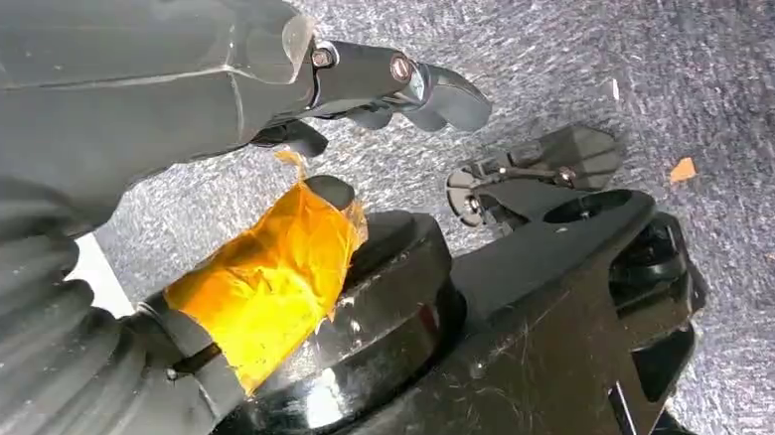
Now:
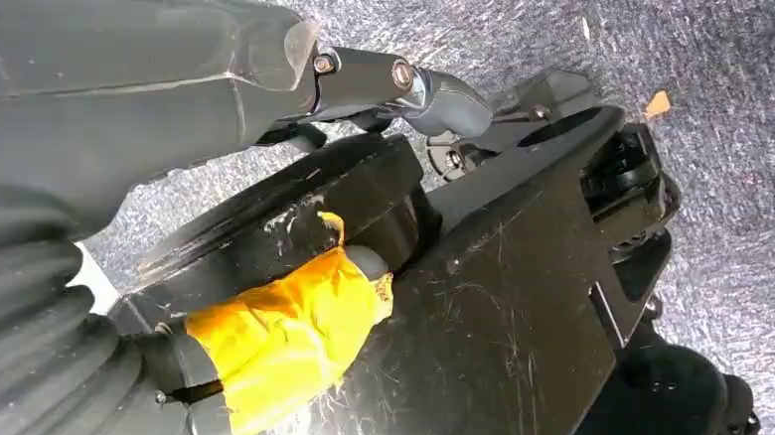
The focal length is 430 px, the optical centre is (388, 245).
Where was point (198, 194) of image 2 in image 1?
[215, 208]
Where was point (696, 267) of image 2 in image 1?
[710, 336]
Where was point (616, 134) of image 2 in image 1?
[646, 227]
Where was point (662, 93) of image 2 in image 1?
[688, 160]
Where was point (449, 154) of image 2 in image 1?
[468, 198]
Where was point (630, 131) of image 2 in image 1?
[659, 222]
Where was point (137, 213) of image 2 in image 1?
[154, 219]
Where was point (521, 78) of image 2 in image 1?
[546, 130]
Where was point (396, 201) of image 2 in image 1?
[425, 300]
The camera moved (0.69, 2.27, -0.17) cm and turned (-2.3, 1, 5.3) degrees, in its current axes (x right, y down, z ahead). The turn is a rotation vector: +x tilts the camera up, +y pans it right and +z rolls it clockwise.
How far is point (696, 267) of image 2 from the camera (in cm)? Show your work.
In image 1: (710, 336)
Lens distortion: small
With the camera's turn undone = (710, 336) rotated by (2.3, -1, -5.3) degrees = (703, 288)
Shift in y = 288 − 267 = 21 px
Pixels from centre = 288 − 245 = 43 px
Depth = (focal length × move down − pixels from centre × move ahead) / shift = (430 × 2.27 − 43 × (-0.17)) / 21 = (976.1 − (-7.31)) / 21 = 983.41 / 21 = 46.8 cm
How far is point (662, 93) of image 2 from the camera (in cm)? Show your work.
In image 1: (688, 160)
Lens distortion: small
With the camera's turn undone = (688, 160) rotated by (2.3, -1, -5.3) degrees = (670, 116)
Shift in y = 116 − 93 = 23 px
Pixels from centre = 116 − 245 = -129 px
Depth = (focal length × move down − pixels from centre × move ahead) / shift = (430 × 2.27 − (-129) × (-0.17)) / 23 = (976.1 − 21.93) / 23 = 954.17 / 23 = 41.5 cm
